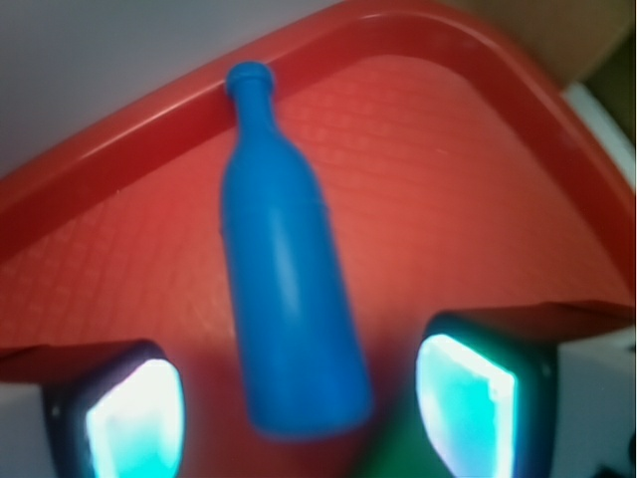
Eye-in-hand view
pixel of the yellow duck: no yellow duck in this image
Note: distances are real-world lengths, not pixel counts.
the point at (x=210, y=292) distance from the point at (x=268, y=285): 1.4 in
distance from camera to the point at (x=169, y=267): 4.4 in
